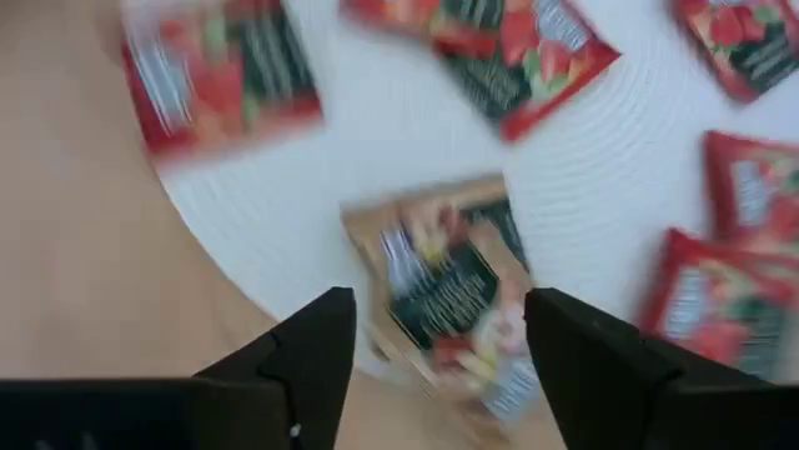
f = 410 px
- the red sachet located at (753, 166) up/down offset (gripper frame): 1.3 centimetres up.
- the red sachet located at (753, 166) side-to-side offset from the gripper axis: 16.9 centimetres right.
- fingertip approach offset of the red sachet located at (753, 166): 10.6 centimetres.
